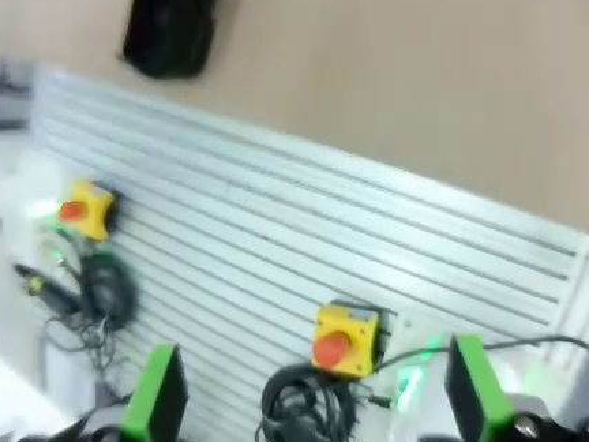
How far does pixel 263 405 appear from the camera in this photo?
711mm

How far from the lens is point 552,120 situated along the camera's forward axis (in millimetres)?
385

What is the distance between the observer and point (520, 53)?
38.7cm

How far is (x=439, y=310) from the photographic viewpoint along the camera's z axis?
60.0 cm

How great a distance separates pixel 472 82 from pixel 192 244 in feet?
1.660

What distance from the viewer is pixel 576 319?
519mm

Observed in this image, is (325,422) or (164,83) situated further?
(325,422)

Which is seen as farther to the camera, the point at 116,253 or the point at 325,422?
the point at 116,253

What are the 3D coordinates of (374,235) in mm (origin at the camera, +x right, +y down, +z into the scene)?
(102, 18, 626)

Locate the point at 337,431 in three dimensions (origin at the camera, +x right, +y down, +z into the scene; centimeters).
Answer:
(6.1, 30.5, 67.3)

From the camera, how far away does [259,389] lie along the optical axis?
0.758m

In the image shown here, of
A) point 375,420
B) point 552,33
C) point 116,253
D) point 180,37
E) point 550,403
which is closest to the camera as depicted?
point 552,33

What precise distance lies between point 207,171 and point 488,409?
0.667m

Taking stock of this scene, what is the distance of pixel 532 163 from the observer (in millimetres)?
400

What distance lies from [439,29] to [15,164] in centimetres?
83.2

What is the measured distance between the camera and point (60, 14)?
0.642 m

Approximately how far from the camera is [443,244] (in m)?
0.585

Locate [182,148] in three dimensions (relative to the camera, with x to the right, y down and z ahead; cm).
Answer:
(-17.4, -11.2, 74.8)

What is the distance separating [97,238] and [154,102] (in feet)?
0.822

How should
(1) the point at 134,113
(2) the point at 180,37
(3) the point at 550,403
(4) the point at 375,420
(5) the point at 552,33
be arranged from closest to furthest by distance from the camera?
(5) the point at 552,33 < (2) the point at 180,37 < (3) the point at 550,403 < (4) the point at 375,420 < (1) the point at 134,113

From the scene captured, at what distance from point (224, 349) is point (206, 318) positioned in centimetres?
5.8

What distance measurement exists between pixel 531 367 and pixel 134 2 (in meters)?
0.620

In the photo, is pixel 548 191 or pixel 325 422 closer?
pixel 548 191
